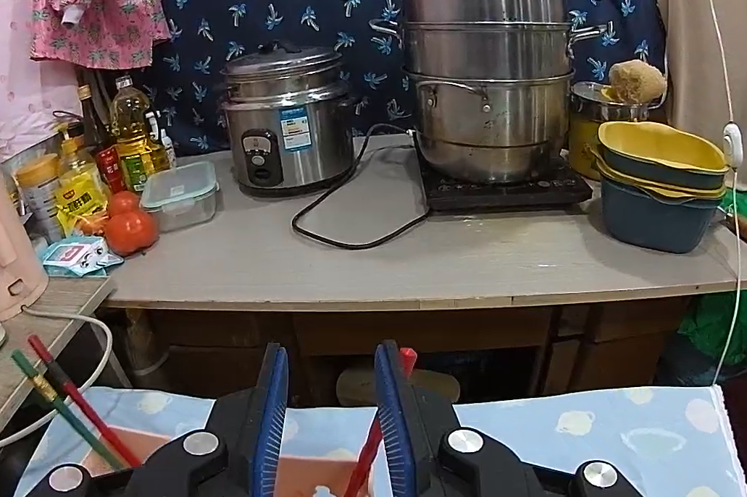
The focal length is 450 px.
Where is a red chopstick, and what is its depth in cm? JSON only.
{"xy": [365, 461], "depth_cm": 22.1}
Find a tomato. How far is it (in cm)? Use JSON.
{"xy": [132, 233], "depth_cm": 71.5}
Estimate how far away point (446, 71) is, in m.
0.614
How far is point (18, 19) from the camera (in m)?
0.758
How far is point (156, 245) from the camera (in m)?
0.755
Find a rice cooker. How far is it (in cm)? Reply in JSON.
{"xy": [289, 99], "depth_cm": 75.3}
